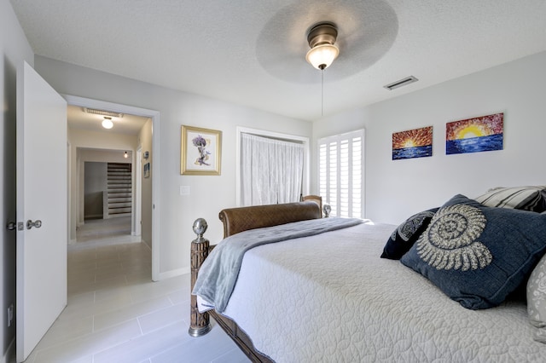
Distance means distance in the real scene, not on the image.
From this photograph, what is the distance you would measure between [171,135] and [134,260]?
6.99 ft

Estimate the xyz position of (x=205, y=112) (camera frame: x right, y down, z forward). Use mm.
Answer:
(-992, -1005, 3285)

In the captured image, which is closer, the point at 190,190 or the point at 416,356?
the point at 416,356

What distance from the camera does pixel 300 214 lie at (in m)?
2.31

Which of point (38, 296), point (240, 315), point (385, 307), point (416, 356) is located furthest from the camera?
point (38, 296)

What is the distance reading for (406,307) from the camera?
30.5 inches

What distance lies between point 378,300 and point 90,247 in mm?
5148

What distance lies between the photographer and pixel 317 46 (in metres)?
1.79

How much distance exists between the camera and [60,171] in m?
2.13

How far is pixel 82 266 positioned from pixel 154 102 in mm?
2605

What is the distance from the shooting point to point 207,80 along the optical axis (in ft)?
9.01

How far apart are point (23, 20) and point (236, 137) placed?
2356mm

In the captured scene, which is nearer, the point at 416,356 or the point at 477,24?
the point at 416,356

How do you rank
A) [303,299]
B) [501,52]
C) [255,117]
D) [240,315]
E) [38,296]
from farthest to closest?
[255,117] > [501,52] > [38,296] > [240,315] > [303,299]

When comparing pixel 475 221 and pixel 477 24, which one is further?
pixel 477 24

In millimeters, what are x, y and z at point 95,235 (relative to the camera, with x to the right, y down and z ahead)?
(-4077, 1248, 5172)

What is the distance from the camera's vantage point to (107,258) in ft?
11.9

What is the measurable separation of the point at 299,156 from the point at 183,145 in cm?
225

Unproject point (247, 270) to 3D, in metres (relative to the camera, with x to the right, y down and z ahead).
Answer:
(-0.15, 0.53, 1.33)

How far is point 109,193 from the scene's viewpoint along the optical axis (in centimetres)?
816

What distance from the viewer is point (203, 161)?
3.26 metres

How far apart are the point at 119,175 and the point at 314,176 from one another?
778cm

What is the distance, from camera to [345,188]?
12.7 feet
